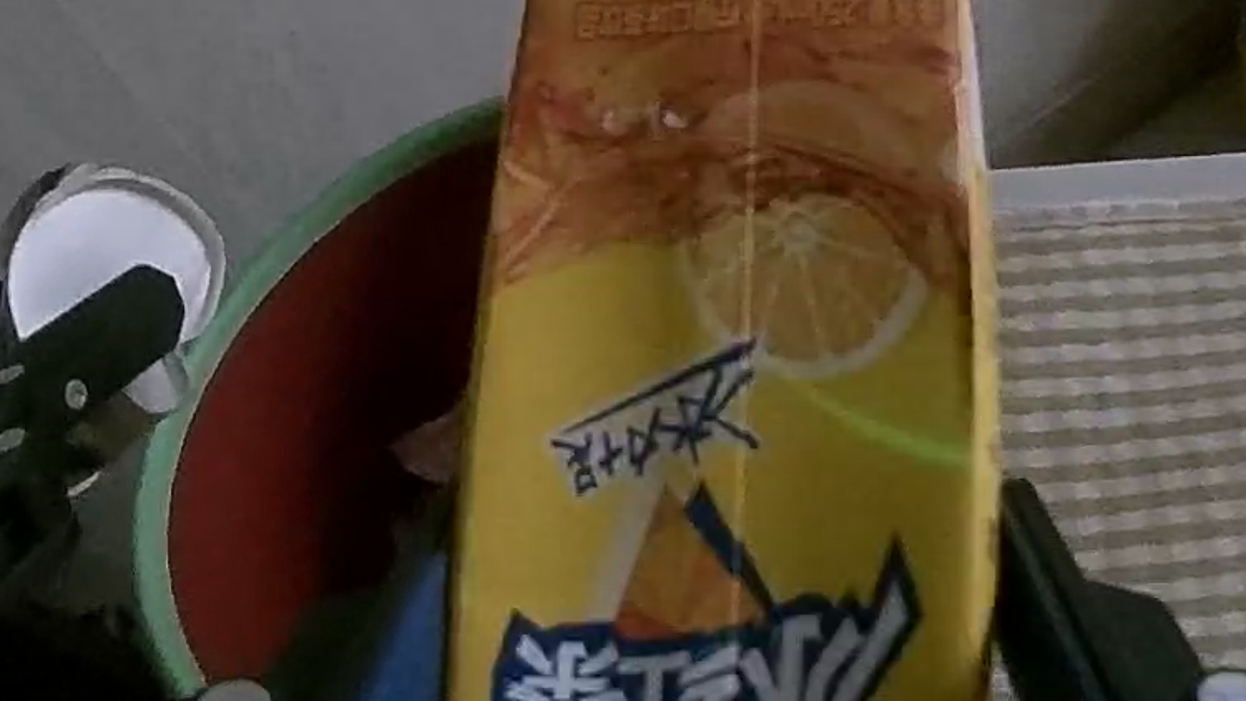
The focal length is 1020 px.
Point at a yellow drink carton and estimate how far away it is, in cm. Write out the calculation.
Location: (725, 613)
Edge pixels: (458, 511), (994, 540)
Span in pixels = √((994 − 458)² + (540 − 511)²) = 537 px
Actual span ≈ 5.5 cm
Distance from the camera = focal length × actual span / span in pixels = 1020 × 5.5 / 537 = 10.4 cm
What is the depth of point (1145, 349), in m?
0.27
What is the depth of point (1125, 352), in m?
0.27
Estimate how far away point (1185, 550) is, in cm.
23.5
